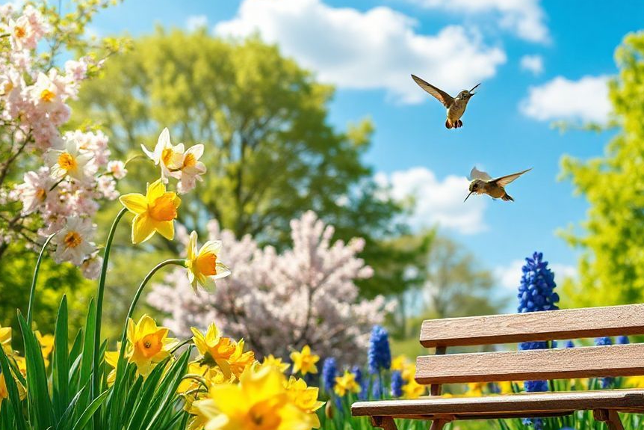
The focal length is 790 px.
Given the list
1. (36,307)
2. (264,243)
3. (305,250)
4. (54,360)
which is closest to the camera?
(54,360)

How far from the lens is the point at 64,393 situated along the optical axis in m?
3.42

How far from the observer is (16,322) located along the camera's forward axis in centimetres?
1037

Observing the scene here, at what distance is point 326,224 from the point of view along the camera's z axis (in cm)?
2140

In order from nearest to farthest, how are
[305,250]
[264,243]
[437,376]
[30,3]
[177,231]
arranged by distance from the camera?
[437,376] → [30,3] → [305,250] → [177,231] → [264,243]

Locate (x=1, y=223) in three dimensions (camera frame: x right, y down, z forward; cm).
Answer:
(-244, 7, 601)

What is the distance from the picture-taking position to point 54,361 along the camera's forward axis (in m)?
3.46

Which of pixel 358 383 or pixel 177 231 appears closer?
pixel 358 383

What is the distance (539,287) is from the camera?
4983 mm

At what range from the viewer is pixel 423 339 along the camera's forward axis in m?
4.85

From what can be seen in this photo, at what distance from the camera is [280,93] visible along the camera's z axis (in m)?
22.4

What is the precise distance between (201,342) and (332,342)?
34.2 ft

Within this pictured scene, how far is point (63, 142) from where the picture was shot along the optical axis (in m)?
5.27

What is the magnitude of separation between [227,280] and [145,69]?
12.4 metres

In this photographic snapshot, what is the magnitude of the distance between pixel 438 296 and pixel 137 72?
16.9 metres

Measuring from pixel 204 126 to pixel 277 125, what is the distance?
213 cm

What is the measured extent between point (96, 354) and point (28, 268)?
6917 mm

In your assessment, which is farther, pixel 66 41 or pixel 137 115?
pixel 137 115

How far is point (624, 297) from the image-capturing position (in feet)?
43.0

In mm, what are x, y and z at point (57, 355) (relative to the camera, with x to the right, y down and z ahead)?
(-1167, 621, 3471)

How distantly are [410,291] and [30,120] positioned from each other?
1782cm

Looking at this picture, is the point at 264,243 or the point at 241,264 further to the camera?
the point at 264,243

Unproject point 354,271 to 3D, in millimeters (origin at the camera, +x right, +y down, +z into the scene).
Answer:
(548, 946, 13247)
